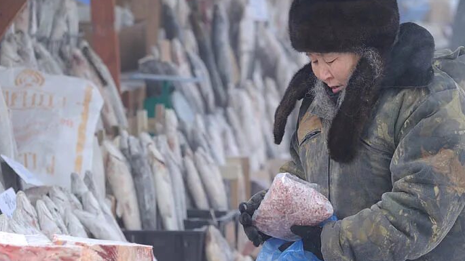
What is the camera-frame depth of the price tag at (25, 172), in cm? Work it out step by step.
Edge pixels: (1, 154), (38, 186)
Physical size across the view ≈ 19.8 cm
Size in the image = √((38 − 1)² + (186 − 154)²) = 49 px
Focal length ≈ 1870 px
Distance from the camera = focal length × physical size / size in the image = 1870 × 19.8 / 49 = 755.6 cm
